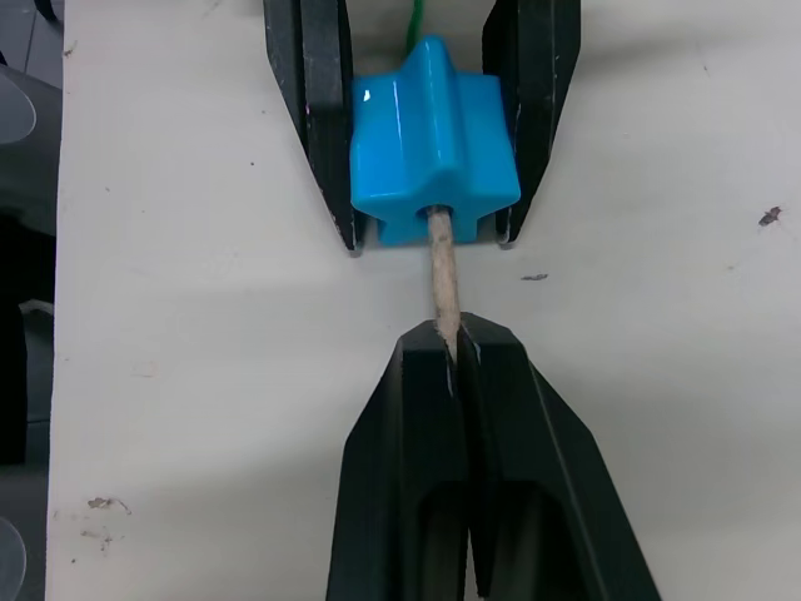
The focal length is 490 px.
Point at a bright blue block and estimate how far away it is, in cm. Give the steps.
Location: (429, 144)
Edges: (430, 38), (436, 204)
Size in pixels = sqrt((436 - 430)^2 + (204 - 38)^2) = 166 px
Physical size ≈ 3.3 cm
Depth = focal length * physical size / size in pixels = 490 * 3.3 / 166 = 9.7 cm
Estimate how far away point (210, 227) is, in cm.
11.1
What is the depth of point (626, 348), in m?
0.104
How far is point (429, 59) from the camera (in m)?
0.095
